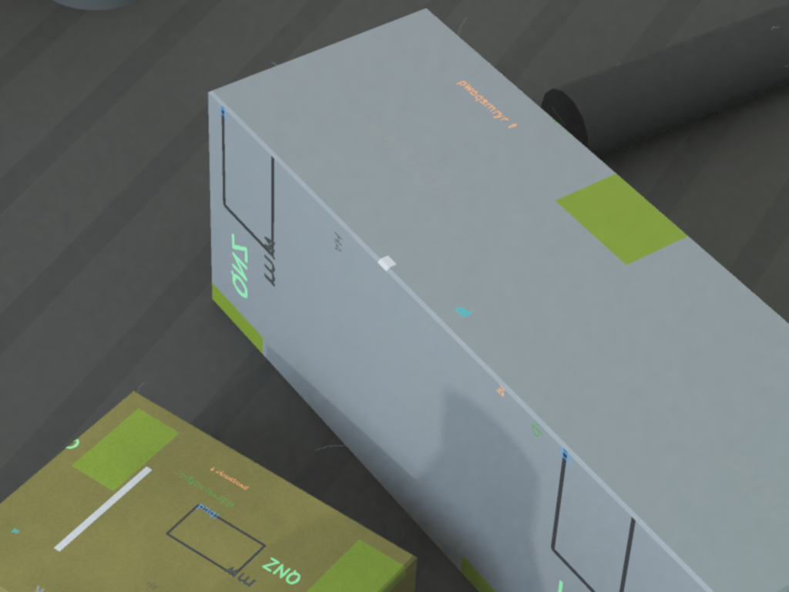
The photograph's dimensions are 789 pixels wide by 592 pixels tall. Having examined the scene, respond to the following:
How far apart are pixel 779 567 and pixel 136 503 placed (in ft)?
0.529

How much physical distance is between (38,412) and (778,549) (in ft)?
0.724

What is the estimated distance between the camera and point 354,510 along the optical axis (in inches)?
23.72

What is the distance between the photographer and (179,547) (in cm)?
55.4

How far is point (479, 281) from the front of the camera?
1.825 feet

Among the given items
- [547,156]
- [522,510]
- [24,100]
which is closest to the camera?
[522,510]

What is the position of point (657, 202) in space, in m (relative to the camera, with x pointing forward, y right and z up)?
(0.698, 0.080, 0.028)

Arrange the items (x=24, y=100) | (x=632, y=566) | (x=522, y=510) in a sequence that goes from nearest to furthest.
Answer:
1. (x=632, y=566)
2. (x=522, y=510)
3. (x=24, y=100)

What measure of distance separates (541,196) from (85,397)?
14.1 cm

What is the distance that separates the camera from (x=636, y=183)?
704mm

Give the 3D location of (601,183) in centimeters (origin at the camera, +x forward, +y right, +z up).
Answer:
(58.5, 5.2, 2.8)

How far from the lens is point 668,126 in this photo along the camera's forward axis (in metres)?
0.710

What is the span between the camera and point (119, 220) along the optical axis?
2.238 feet

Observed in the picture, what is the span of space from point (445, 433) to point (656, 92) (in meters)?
0.179

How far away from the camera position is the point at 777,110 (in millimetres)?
733

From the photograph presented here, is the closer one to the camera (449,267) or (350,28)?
(449,267)

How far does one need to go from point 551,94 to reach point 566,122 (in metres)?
0.010

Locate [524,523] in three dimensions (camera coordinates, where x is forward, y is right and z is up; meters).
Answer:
(0.548, 0.031, -0.054)

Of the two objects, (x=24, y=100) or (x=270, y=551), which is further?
(x=24, y=100)

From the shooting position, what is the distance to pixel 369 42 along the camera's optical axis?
624 millimetres

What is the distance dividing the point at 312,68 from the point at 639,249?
107 mm

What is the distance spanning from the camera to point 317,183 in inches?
22.86

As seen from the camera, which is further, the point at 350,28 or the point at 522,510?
the point at 350,28
